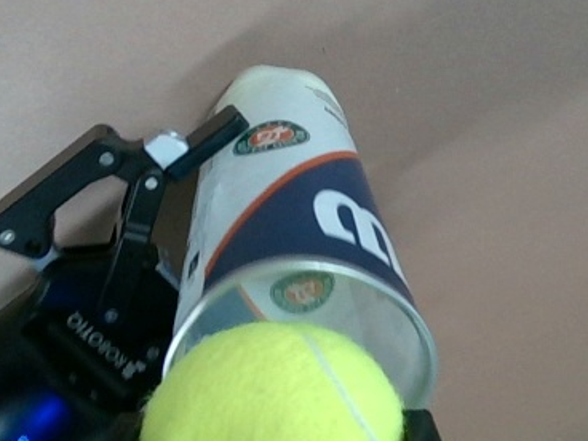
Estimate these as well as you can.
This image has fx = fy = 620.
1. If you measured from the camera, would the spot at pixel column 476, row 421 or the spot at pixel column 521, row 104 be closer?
the spot at pixel column 521, row 104
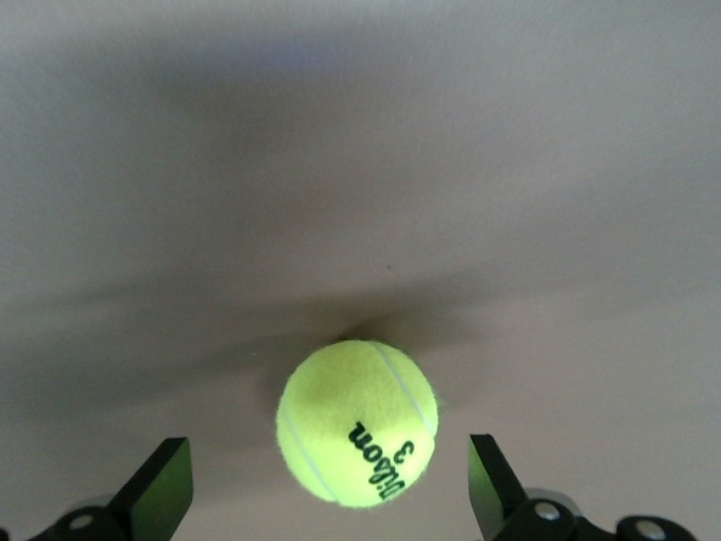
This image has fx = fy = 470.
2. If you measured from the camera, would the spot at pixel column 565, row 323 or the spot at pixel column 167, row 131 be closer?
the spot at pixel column 167, row 131
